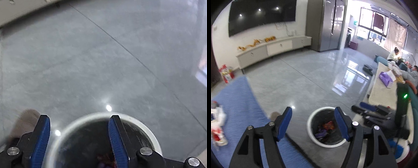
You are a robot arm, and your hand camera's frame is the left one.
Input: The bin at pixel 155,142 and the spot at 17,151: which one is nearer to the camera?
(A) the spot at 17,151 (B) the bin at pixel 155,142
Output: (A) the spot at 17,151
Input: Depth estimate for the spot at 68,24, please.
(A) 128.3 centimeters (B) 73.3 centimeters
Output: (A) 128.3 centimeters
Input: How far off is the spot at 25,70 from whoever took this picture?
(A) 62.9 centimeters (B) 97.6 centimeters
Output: (B) 97.6 centimeters
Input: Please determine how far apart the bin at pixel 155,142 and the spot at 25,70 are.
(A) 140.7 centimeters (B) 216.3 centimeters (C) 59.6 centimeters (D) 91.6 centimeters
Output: (D) 91.6 centimeters
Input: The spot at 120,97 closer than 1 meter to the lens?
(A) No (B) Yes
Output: (B) Yes
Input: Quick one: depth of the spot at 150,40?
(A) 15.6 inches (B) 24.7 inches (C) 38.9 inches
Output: (C) 38.9 inches
